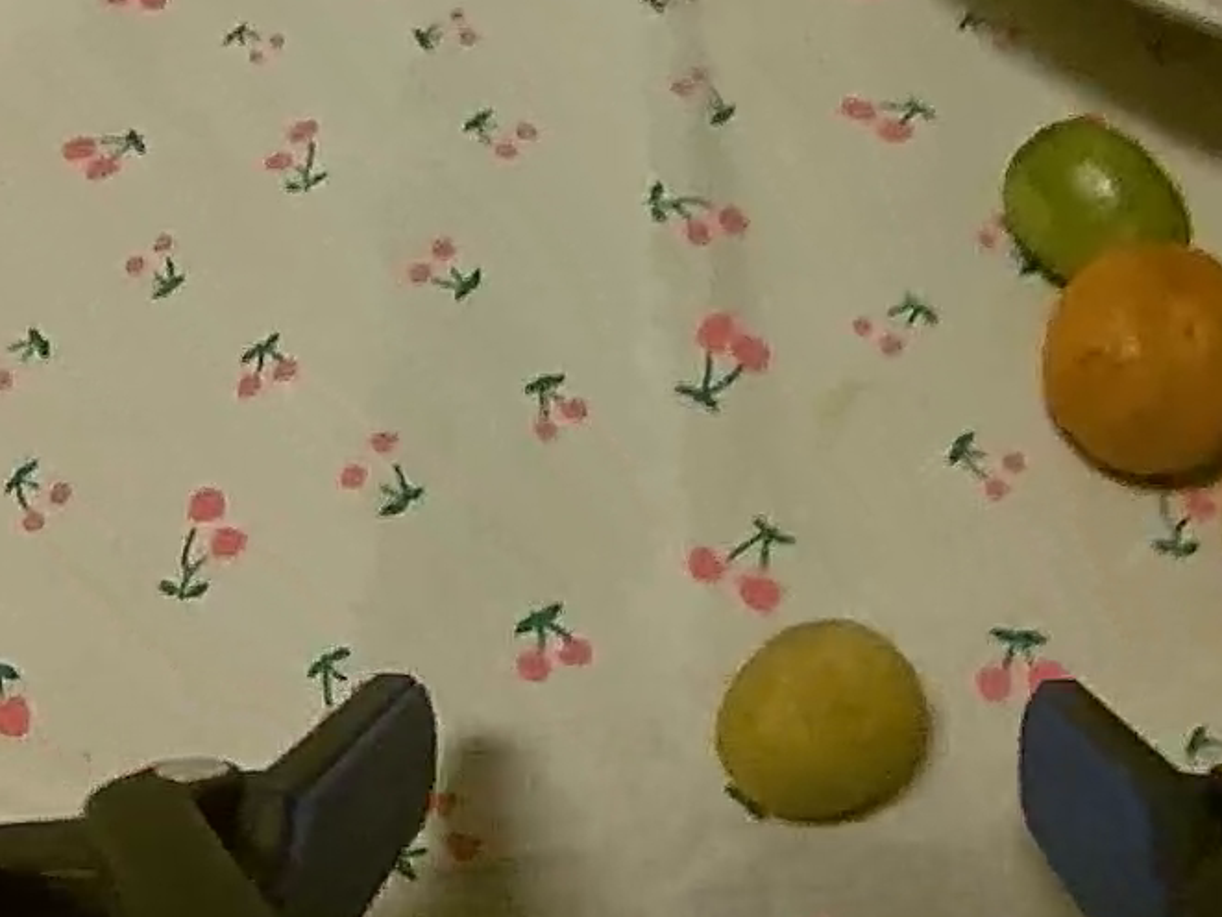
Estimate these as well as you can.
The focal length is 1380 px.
<question>To put the cherry-print cloth @ <15, 283> dead centre, is aiming the camera a bit more to the left the correct fix?</question>
<answer>yes</answer>
<question>To approach the small yellow-green round fruit @ <827, 718>, should a gripper at the image's centre head right or left in the picture?</question>
<answer>right</answer>
<question>If someone accidentally deleted half the image and the part of the cherry-print cloth @ <15, 283> survived, which half went, right or left?</question>
<answer>right</answer>
